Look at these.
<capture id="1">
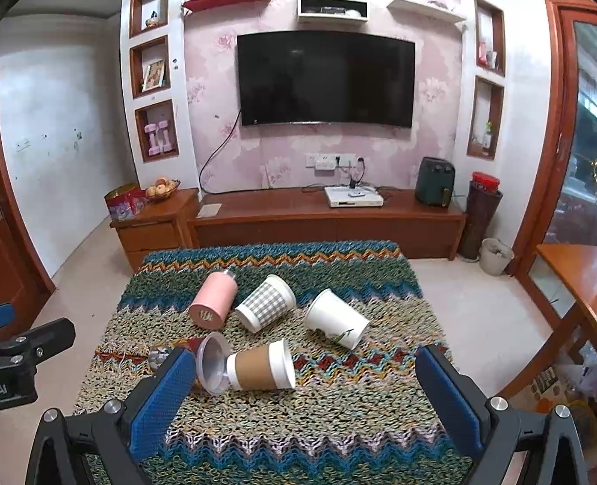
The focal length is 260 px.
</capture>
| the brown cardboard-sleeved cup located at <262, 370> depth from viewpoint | 30.7 centimeters |
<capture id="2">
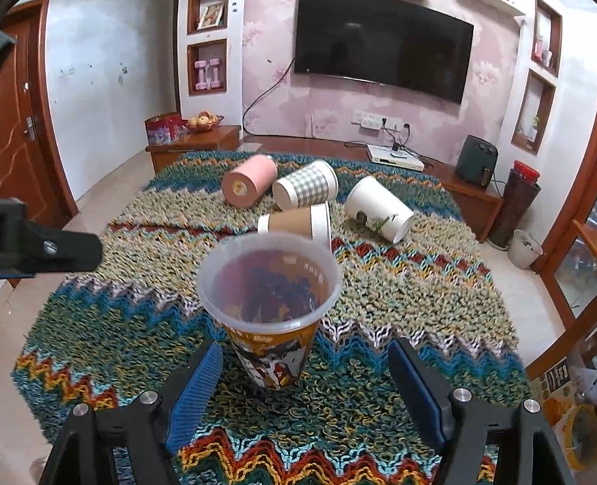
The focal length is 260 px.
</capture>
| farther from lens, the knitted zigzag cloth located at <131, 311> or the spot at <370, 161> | the spot at <370, 161> |
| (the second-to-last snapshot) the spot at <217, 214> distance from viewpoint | 149.7 centimeters |
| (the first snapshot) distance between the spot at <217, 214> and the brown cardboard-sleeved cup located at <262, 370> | 130.7 centimeters |
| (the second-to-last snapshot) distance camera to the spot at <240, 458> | 24.6 centimeters |
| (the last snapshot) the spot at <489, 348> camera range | 23.1 centimeters |
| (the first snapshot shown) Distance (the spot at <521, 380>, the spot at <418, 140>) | 156.0 centimeters |
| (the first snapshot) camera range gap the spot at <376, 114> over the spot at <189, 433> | 120.7 centimeters |
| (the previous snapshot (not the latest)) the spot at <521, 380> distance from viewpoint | 59.4 centimeters |
